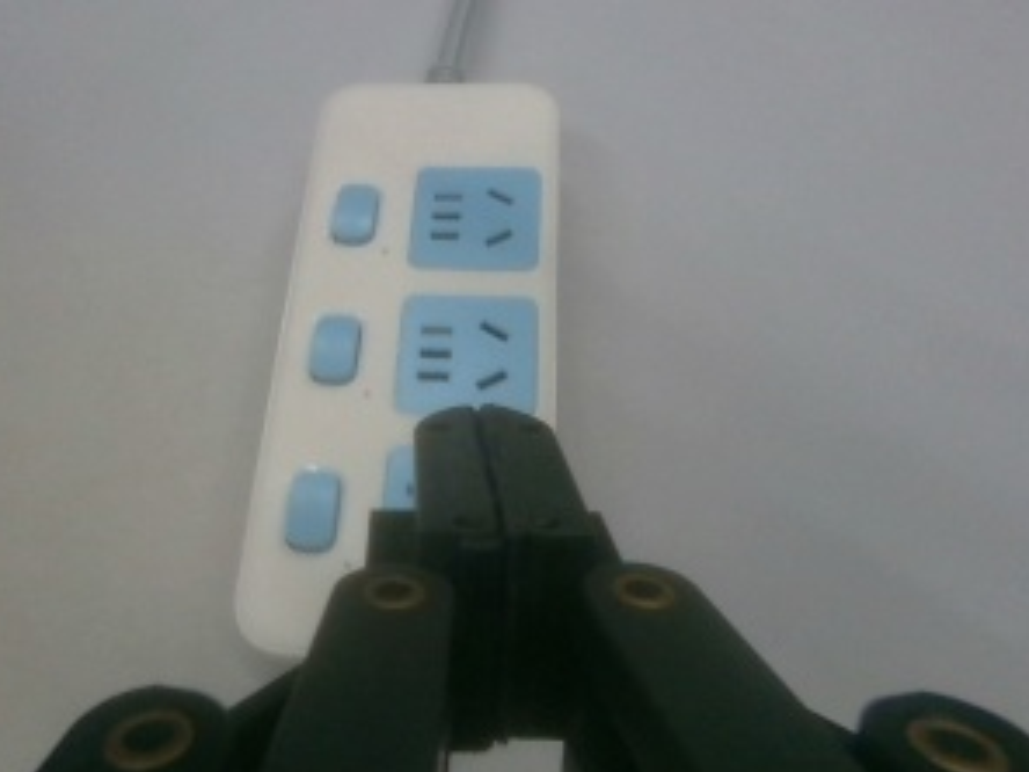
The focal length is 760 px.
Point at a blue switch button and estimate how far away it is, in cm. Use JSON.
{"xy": [314, 492], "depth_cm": 17.6}
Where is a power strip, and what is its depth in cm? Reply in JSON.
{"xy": [422, 300], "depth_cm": 19.5}
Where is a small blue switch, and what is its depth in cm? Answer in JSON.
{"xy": [335, 332], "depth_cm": 19.2}
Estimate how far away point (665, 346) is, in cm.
21.7
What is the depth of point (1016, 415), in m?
0.201
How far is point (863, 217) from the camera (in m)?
0.229
